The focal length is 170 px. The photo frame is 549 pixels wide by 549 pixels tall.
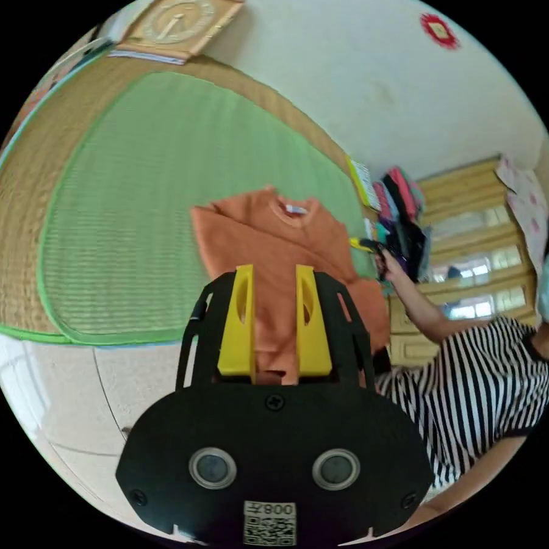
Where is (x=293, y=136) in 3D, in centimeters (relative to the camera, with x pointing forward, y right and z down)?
(57.4, 7.6, -57.4)

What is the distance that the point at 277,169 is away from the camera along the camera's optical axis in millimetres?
465

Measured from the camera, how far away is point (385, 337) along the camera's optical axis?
0.522 m

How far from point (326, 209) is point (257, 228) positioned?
1.040 ft

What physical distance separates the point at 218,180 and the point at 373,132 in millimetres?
1200

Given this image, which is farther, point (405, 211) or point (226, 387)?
point (405, 211)

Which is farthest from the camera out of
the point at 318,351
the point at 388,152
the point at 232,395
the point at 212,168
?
the point at 388,152

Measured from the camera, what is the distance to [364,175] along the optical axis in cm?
101.6

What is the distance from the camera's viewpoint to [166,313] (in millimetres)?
234

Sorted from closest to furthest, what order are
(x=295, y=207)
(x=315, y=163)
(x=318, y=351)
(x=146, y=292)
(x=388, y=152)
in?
(x=318, y=351), (x=146, y=292), (x=295, y=207), (x=315, y=163), (x=388, y=152)

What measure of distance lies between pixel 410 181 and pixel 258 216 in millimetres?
1455

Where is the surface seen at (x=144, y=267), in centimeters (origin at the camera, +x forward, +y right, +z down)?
(22.0, -20.1, -1.1)

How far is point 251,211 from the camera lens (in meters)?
0.358

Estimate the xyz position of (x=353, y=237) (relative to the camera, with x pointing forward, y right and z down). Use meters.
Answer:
(0.751, 0.374, -0.175)

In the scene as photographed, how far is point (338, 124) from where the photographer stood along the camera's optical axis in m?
0.782

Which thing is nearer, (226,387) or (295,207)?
(226,387)

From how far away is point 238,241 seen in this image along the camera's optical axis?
0.315 metres

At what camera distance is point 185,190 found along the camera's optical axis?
0.277m

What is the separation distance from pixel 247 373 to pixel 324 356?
3.3 centimetres

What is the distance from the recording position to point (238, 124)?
38.8 cm

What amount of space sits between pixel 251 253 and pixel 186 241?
12.3 centimetres

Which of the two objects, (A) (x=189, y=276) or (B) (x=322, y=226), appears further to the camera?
(B) (x=322, y=226)

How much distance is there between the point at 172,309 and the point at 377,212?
4.933ft
